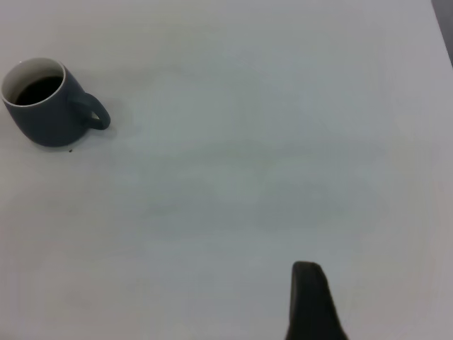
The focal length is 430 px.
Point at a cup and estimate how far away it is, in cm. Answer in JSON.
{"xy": [47, 113], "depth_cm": 49.7}
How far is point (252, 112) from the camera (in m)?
0.575
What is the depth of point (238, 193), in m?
0.519
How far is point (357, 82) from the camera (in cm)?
59.2
